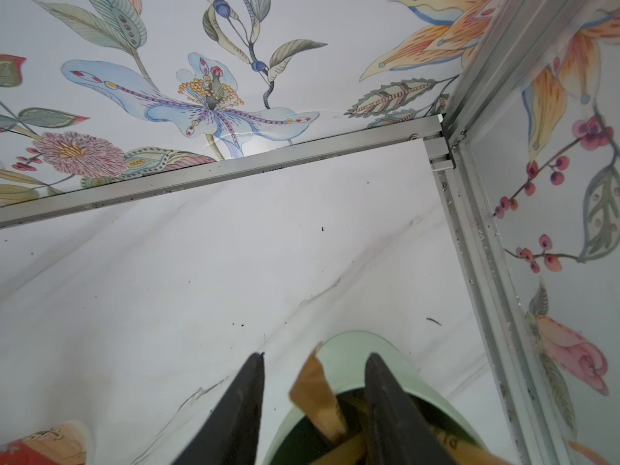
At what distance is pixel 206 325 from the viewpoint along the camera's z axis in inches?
11.26

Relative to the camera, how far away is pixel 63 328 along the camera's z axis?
30.6cm

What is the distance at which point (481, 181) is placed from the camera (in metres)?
0.314

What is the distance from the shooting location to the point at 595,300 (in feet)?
0.682

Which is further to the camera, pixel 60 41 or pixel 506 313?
pixel 506 313

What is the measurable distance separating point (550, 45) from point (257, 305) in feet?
1.113

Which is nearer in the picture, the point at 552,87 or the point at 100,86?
the point at 552,87

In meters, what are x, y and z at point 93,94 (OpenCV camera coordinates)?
(-0.206, -0.123, 0.245)

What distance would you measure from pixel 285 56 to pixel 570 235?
0.286 metres

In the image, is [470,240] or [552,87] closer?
[552,87]

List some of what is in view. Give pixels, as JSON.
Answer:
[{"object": "brown stick", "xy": [312, 390]}]

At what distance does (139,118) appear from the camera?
279mm

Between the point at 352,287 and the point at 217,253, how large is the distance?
156 millimetres

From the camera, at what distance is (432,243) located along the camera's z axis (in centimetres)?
27.1

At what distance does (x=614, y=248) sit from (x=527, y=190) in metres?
0.085

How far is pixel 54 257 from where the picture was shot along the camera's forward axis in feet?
1.077

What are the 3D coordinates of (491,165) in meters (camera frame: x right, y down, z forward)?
(0.210, -0.073, 0.296)

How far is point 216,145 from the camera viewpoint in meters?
0.330
